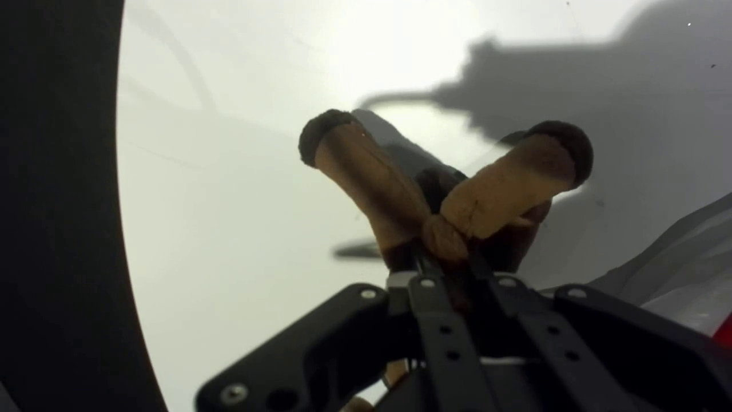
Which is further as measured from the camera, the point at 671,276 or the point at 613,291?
the point at 613,291

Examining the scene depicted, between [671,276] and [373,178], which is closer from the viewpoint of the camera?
[373,178]

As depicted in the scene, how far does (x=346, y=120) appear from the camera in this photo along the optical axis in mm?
172

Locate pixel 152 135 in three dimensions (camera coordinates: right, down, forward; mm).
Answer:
(-133, -46, 261)

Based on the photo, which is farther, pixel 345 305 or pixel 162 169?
pixel 162 169

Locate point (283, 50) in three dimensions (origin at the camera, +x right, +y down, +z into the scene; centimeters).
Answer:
(-4.5, -8.5, 22.5)

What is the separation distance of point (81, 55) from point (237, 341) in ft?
0.678

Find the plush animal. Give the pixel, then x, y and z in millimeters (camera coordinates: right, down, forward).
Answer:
[506,186], at (48, -8, 147)

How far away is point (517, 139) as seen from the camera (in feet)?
0.687

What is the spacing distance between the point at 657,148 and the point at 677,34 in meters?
0.049

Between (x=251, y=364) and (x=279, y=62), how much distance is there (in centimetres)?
17.8

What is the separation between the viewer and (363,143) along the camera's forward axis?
0.544ft

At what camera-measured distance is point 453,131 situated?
0.216 metres

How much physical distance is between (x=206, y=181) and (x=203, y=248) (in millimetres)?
46

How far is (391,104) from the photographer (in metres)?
0.220

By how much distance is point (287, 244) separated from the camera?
260mm

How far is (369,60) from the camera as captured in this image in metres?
0.216

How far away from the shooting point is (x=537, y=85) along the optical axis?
0.200 meters
